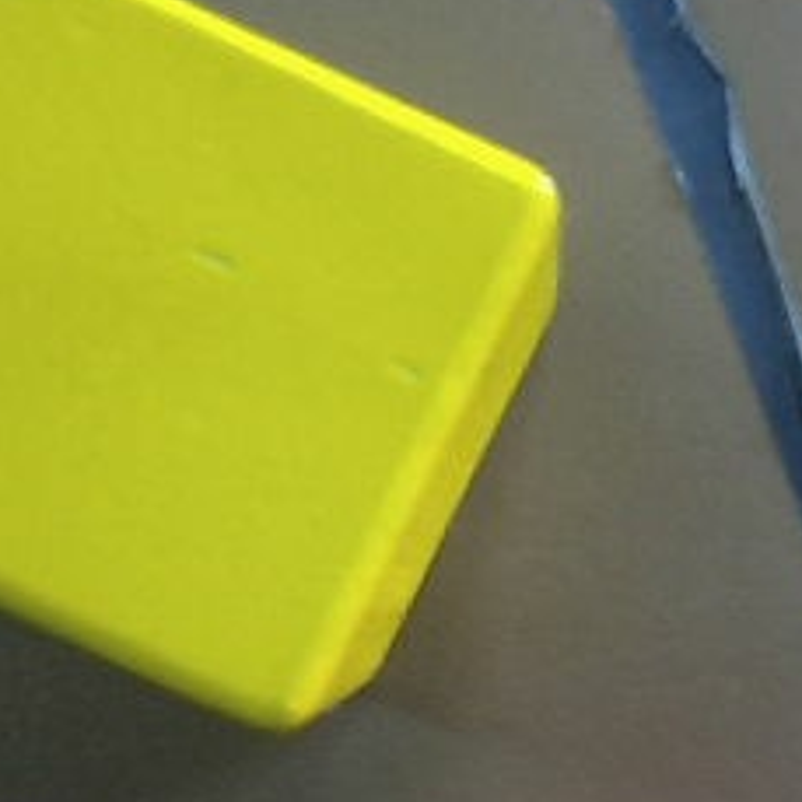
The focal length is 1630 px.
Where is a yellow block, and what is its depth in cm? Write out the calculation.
Pixel: (159, 348)
Edge pixels: (27, 614), (294, 55)
Size in the image = √((294 - 27)² + (614 - 55)²) = 619 px
Real size ≈ 4.9 cm
Depth = focal length · real size / size in the image = 1630 · 4.9 / 619 = 12.9 cm
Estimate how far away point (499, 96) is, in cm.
18.1
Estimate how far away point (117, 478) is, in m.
0.127
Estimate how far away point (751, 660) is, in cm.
17.8
